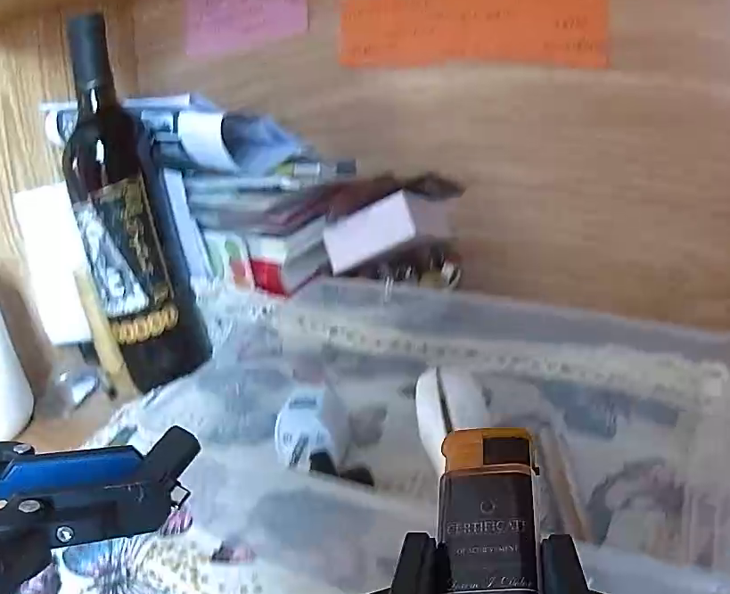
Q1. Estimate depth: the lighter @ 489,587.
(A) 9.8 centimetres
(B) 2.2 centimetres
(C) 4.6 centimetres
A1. (A) 9.8 centimetres

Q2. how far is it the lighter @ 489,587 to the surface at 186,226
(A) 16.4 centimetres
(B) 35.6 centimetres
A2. (B) 35.6 centimetres

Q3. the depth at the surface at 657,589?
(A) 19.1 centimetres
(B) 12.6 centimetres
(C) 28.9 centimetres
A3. (B) 12.6 centimetres

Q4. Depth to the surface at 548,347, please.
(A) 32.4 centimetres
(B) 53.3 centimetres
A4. (A) 32.4 centimetres

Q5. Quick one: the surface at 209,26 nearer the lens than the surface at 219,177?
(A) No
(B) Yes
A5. (A) No

